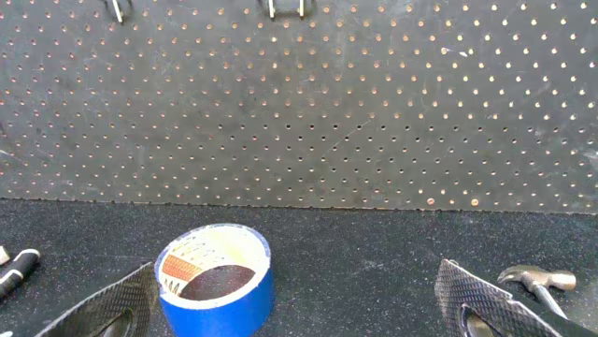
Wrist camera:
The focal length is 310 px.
1. What move do the gripper fingers need, in their own frame, to reach the hammer, in metres?
0.207 m right, 0.135 m down, 0.119 m forward
2. What move do the gripper fingers need, in their own frame, to reach the tape roll, in metres?
0.085 m left, 0.152 m down, 0.141 m forward
